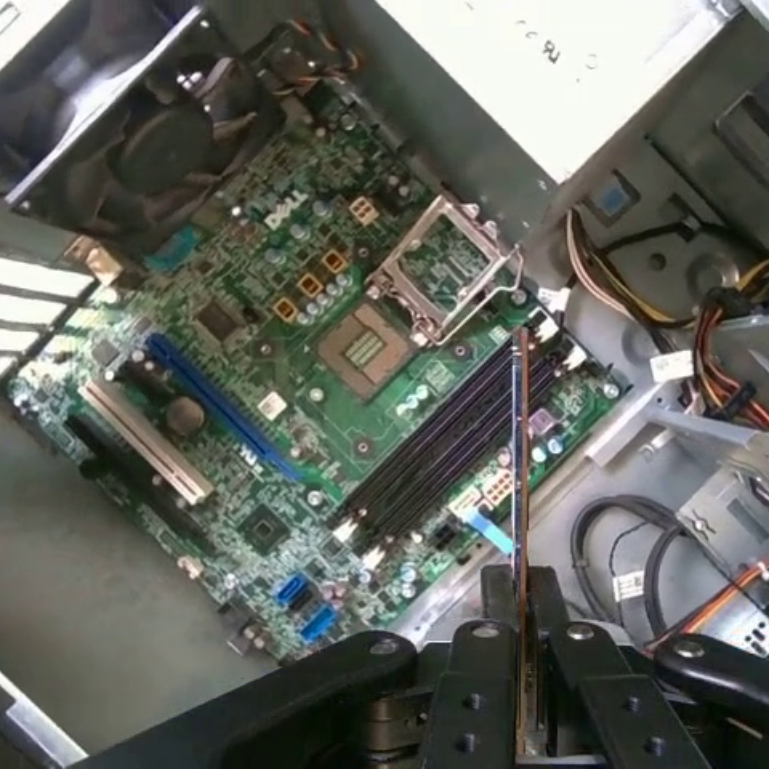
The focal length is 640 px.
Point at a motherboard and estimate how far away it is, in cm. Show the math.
Position in the image: (287, 399)
Edge pixels: (169, 551), (491, 227)
Span in pixels = √((491 - 169)² + (551 - 227)²) = 457 px
True span ≈ 24.9 cm
Distance from the camera = focal length · true span / span in pixels = 640 · 24.9 / 457 = 34.9 cm
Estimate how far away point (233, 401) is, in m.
0.346
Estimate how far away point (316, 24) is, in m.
0.273
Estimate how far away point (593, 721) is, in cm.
8.6
